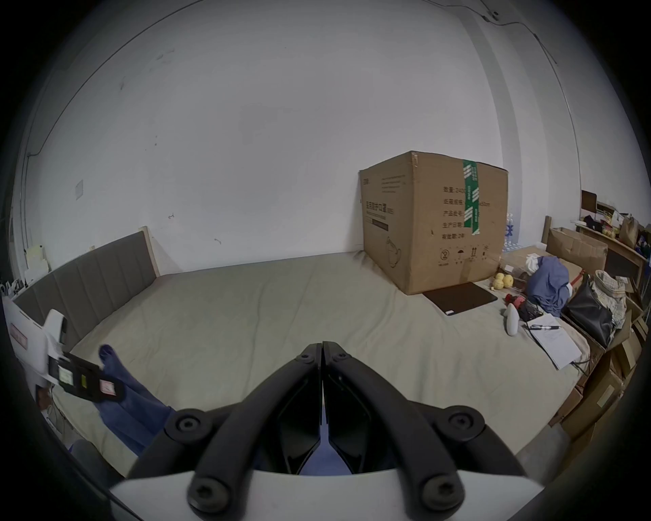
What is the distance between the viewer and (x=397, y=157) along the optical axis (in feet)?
1.930

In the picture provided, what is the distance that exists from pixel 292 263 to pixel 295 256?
4.61 inches

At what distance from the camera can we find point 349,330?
19.84 inches

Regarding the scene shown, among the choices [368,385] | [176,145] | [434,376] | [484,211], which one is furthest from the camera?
[176,145]

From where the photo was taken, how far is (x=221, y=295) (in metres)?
0.740

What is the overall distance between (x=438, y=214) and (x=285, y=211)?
2.662 feet

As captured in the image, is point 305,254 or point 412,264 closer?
point 412,264

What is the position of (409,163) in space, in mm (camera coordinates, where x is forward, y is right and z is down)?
(520, 261, -305)

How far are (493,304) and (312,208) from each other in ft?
3.301

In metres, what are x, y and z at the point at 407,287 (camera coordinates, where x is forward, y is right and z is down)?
(0.653, 0.294, 0.095)

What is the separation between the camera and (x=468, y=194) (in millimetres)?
541

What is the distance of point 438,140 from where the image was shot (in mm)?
1014

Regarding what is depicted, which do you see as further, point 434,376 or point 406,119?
point 406,119

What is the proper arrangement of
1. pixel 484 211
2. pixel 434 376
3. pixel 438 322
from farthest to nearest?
pixel 484 211
pixel 438 322
pixel 434 376

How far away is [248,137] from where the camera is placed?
2.983ft

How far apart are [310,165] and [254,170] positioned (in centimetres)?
32.4

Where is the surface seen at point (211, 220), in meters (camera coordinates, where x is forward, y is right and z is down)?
(1.041, -0.701, -0.247)

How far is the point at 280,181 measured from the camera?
102.5 cm

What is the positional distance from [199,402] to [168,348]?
0.260 meters

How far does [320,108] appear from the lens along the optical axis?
0.894 metres

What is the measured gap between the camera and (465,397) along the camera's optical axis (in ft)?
0.815

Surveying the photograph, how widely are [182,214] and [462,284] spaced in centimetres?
156.4

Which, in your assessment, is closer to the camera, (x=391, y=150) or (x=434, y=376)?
(x=434, y=376)
